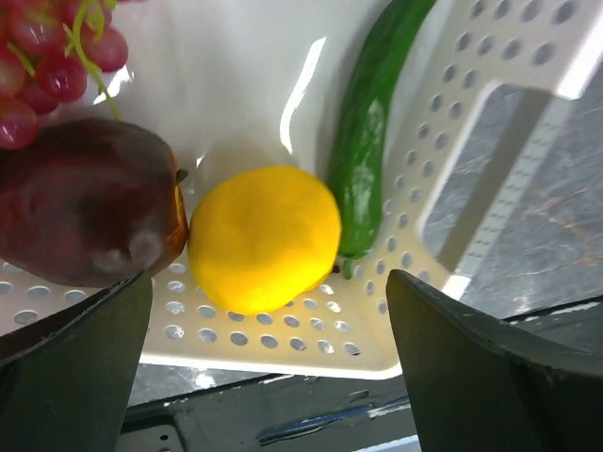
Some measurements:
Prompt: Tell me the width of the yellow toy fruit in the real world. [m] Leave out the unit.
Response: 0.073

Prompt: Could you check which is nearer to the camera, the dark maroon apple or the green pod?
Response: dark maroon apple

Prompt: What's the depth to the yellow toy fruit (m)? Leave out the unit.
Response: 0.174

